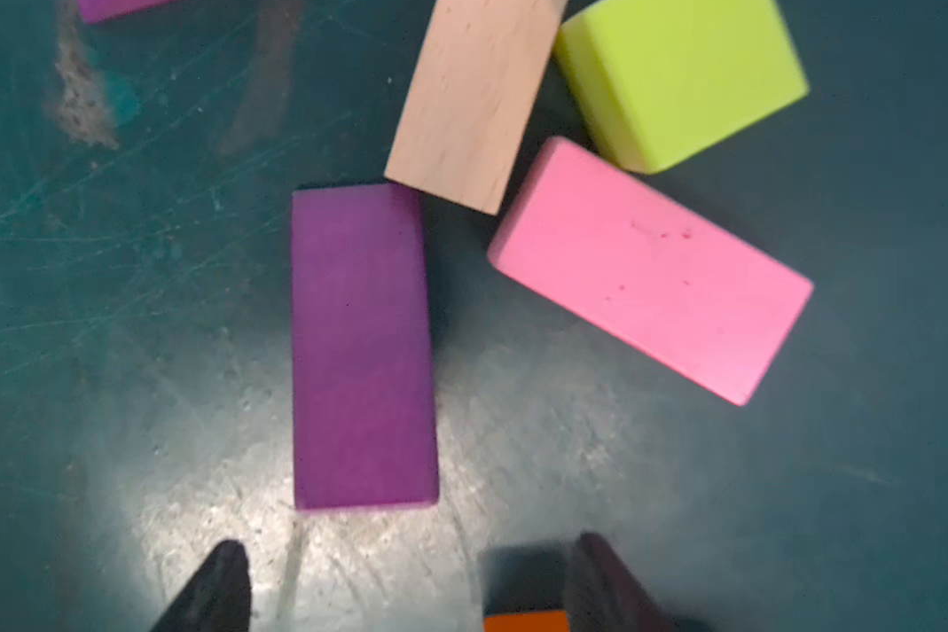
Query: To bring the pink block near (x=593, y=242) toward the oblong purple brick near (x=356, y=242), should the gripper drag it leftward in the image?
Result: yes
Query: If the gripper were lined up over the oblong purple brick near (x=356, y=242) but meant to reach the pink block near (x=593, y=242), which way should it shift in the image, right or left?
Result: right
